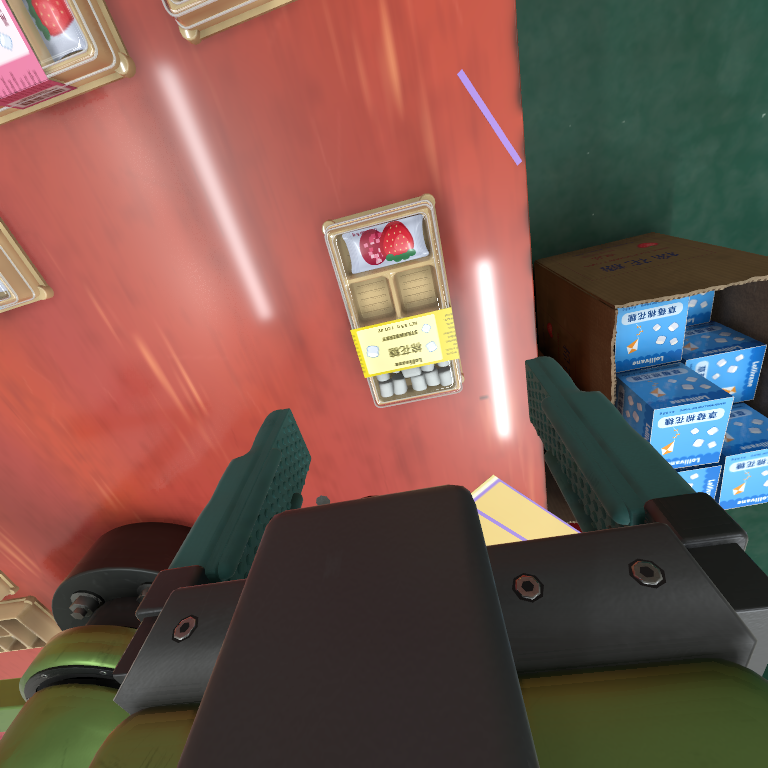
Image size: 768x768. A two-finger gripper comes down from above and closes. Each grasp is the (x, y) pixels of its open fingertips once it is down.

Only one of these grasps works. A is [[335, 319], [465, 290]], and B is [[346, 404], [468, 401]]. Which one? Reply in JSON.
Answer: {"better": "A", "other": "slips"}

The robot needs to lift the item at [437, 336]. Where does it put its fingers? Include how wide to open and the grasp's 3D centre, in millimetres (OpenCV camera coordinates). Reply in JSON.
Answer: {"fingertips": [[335, 323], [466, 293]], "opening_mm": 81, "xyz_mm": [10, -45, 228]}

